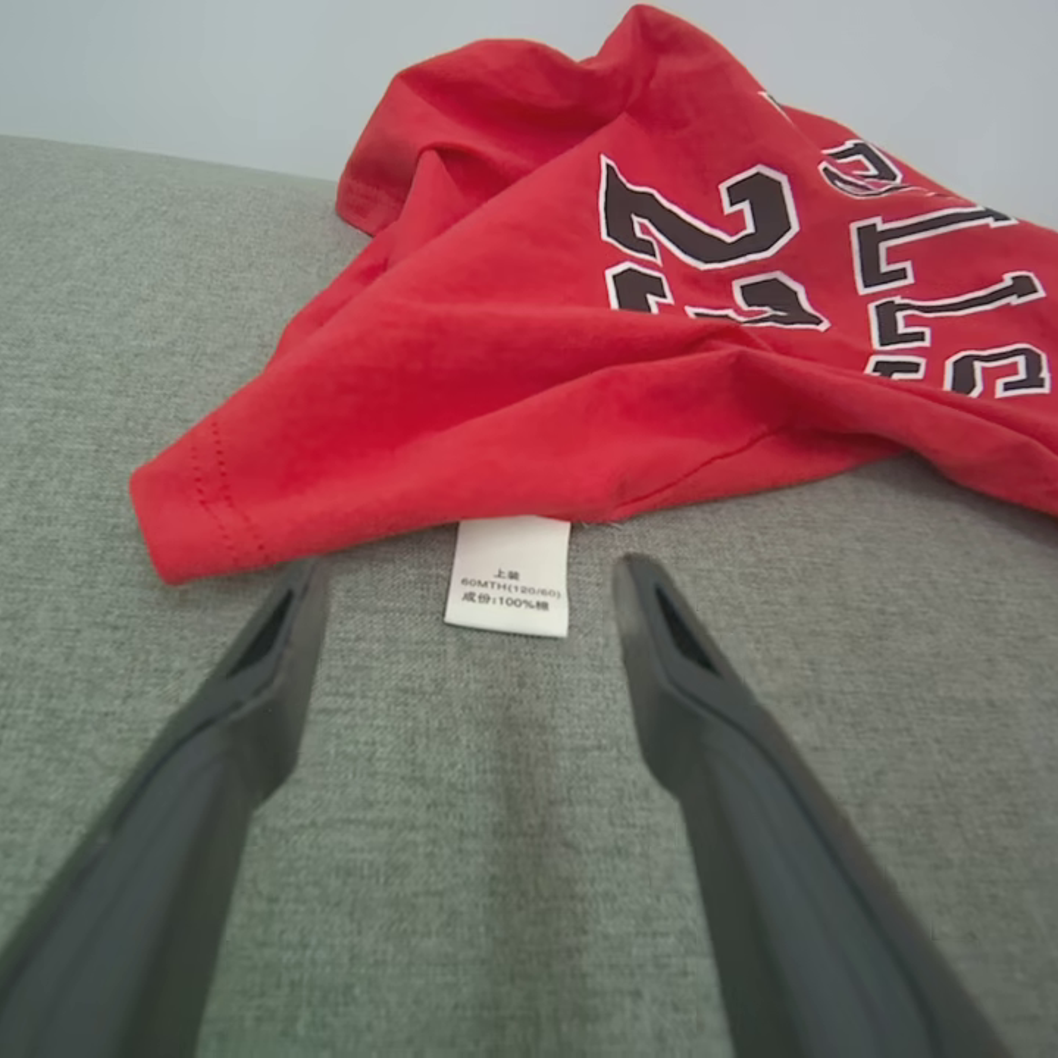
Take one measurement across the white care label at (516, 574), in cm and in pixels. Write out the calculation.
Physical size ≈ 2.4 cm
Endpoints: (453, 567), (566, 580)
Size in pixels = sqrt((566 - 453)^2 + (580 - 567)^2) = 114 px
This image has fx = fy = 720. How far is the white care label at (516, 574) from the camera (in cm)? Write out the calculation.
Depth = focal length * physical size / size in pixels = 720 * 2.4 / 114 = 15.2 cm
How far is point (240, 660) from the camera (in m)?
0.086
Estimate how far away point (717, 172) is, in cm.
25.7
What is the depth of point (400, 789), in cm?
12.0
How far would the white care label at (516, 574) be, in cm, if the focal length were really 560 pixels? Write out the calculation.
Depth = focal length * physical size / size in pixels = 560 * 2.4 / 114 = 11.8 cm
